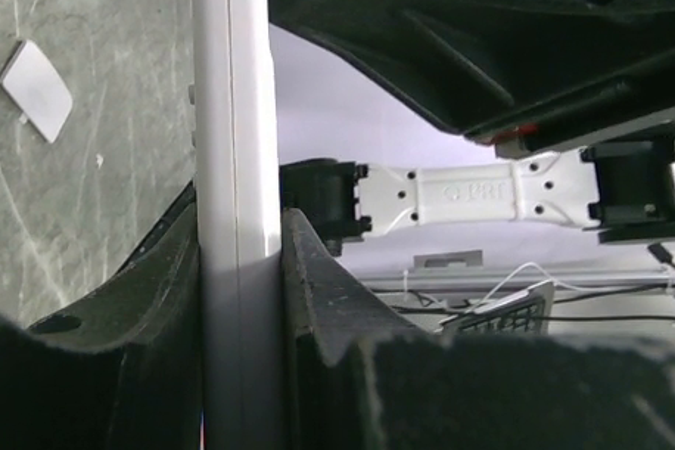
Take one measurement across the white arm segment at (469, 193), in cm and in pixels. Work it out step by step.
True span ≈ 19.3 cm
Edges: (359, 198), (597, 188)
Span in pixels = √((597 - 359)² + (198 - 188)²) = 238 px
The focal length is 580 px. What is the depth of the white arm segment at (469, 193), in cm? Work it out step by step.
Distance = focal length · true span / span in pixels = 580 · 19.3 / 238 = 47.0 cm
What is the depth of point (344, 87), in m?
0.810
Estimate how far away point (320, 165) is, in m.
0.521
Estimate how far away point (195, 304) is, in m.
0.084
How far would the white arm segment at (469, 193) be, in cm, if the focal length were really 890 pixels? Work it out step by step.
Distance = focal length · true span / span in pixels = 890 · 19.3 / 238 = 72.2 cm
